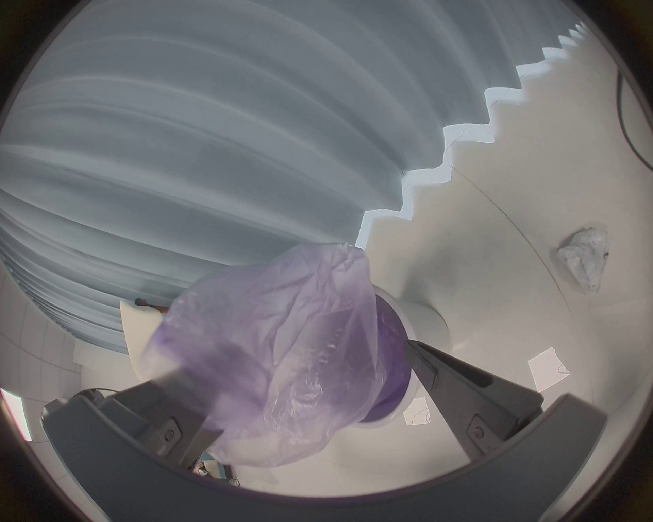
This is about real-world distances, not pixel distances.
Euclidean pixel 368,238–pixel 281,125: 42.7 cm
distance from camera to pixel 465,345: 28.9 cm
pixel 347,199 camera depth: 55.1 cm
